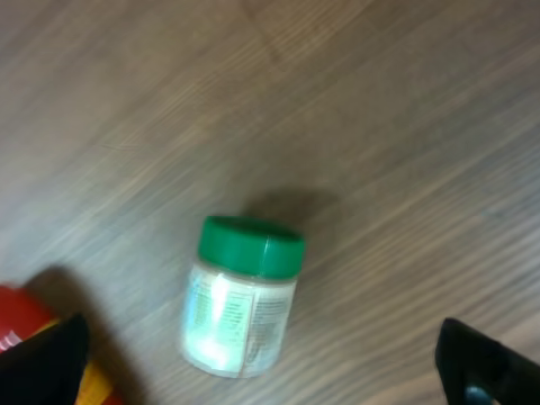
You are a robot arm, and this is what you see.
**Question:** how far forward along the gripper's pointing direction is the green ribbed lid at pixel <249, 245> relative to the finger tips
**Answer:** Roughly 10.3 cm.

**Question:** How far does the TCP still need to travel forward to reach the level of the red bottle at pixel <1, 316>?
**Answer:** Roughly 12.7 cm.

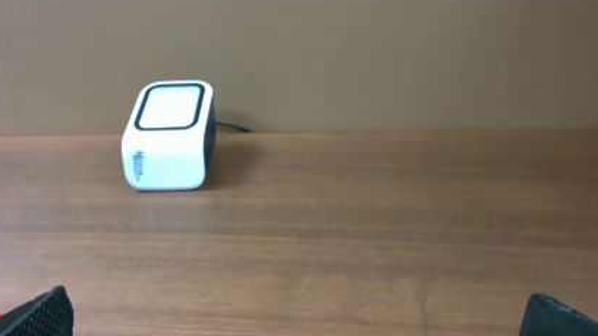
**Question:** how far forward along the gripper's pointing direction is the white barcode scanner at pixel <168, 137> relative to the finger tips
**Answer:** Roughly 37.9 cm.

